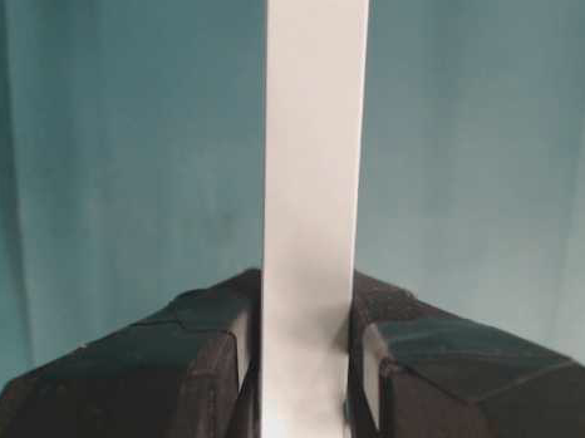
Q: depth from camera for the surface at (186, 49)
A: 14.8 inches.
Q: distance from camera to the surface at (107, 28)?
A: 14.8 inches.
Q: Please verify whether the lens is less than 31 inches from the surface at (477, 190).
A: Yes.
Q: how far away is the surface at (514, 244) from the camera in this shot
A: 16.2 inches.
Q: Tell me the distance from the camera to the surface at (171, 198).
A: 15.7 inches.
Q: In this photo, does the surface at (58, 284) lie less than 30 inches from the point the shot was taken from?
A: Yes.
